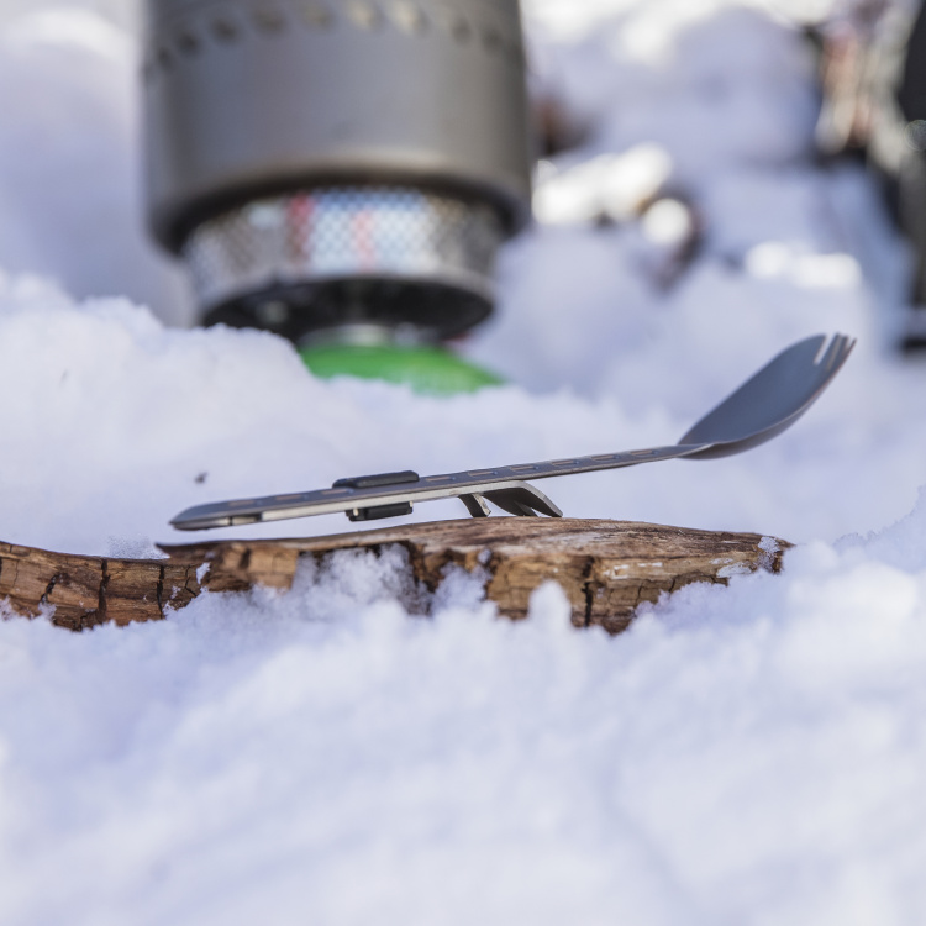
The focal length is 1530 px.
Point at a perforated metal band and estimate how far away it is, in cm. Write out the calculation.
Pixel: (346, 241)
Endpoints: (183, 251), (501, 233)
Apparent size = √((501 - 183)² + (251 - 233)²) = 319 px
Actual size ≈ 10.9 cm
Depth = focal length · actual size / apparent size = 1530 · 10.9 / 319 = 52.3 cm
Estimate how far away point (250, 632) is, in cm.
31.6
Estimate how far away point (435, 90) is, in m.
0.51
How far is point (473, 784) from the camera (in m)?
0.29
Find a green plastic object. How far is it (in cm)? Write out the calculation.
Pixel: (401, 367)
Endpoints: (300, 352), (503, 382)
Apparent size = √((503 - 300)² + (382 - 352)²) = 205 px
Actual size ≈ 7.0 cm
Depth = focal length · actual size / apparent size = 1530 · 7.0 / 205 = 52.2 cm
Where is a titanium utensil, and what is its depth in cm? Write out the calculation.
Pixel: (521, 498)
Endpoints: (171, 522), (847, 354)
Apparent size = √((847 - 171)² + (522 - 354)²) = 697 px
Actual size ≈ 15.8 cm
Depth = focal length · actual size / apparent size = 1530 · 15.8 / 697 = 34.7 cm
